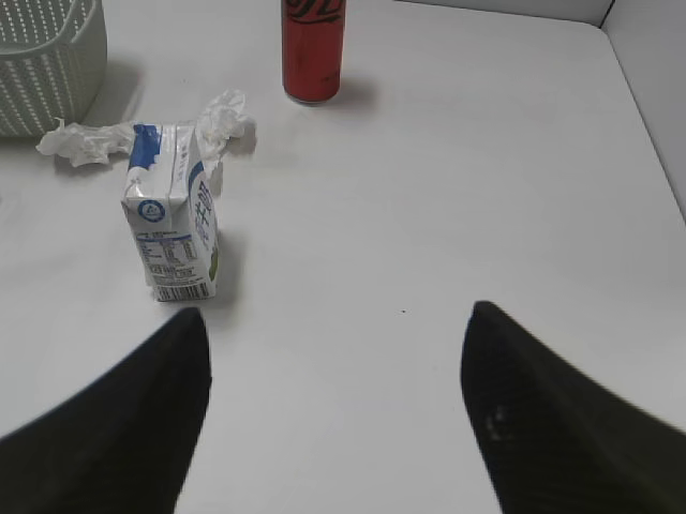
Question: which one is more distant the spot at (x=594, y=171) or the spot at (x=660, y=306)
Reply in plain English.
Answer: The spot at (x=594, y=171), it's more distant.

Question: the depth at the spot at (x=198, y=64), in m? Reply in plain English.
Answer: 0.538 meters or so.

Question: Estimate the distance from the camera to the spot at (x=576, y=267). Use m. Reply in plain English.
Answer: The depth is 0.413 meters.

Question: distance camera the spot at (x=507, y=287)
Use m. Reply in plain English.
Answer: Roughly 0.396 meters.

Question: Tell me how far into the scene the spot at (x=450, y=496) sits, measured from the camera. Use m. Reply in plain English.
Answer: About 0.300 meters.

